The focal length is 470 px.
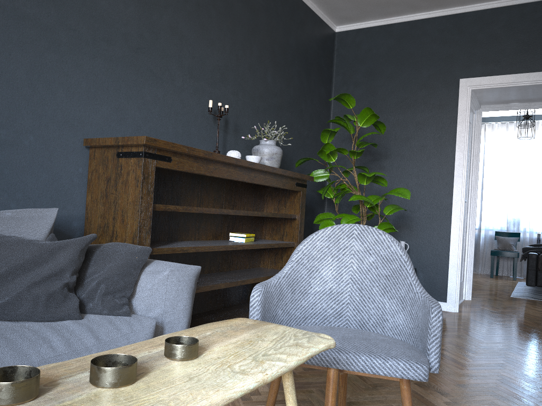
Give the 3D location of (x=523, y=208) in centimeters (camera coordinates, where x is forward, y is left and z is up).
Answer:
(831, -447, 3)

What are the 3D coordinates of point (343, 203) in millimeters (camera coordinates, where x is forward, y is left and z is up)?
(5187, -804, 74)

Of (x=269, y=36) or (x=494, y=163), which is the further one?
(x=494, y=163)

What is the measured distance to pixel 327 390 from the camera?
150 cm

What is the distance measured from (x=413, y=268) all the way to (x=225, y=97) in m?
2.33

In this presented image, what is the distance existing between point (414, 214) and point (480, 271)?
4649 millimetres

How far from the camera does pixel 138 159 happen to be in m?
2.34

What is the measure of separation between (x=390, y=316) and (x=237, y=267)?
7.02 feet

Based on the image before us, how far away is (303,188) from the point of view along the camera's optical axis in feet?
12.7

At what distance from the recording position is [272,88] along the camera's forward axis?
4177 mm

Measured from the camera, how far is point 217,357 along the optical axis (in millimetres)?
895

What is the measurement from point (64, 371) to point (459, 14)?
16.4 ft

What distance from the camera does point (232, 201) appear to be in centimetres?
365

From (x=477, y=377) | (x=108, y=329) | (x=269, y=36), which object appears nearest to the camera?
(x=108, y=329)

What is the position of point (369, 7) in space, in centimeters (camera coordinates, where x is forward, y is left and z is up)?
(476, -100, 207)

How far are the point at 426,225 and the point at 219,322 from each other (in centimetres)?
394

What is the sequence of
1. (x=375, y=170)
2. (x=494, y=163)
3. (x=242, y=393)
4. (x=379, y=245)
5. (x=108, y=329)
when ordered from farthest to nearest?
1. (x=494, y=163)
2. (x=375, y=170)
3. (x=379, y=245)
4. (x=108, y=329)
5. (x=242, y=393)

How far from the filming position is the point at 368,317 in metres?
1.81

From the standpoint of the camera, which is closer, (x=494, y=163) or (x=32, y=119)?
(x=32, y=119)

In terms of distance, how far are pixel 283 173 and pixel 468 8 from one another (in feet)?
9.05

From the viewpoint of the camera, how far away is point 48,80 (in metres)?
2.32

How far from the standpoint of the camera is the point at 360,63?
516 centimetres

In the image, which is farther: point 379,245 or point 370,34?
point 370,34
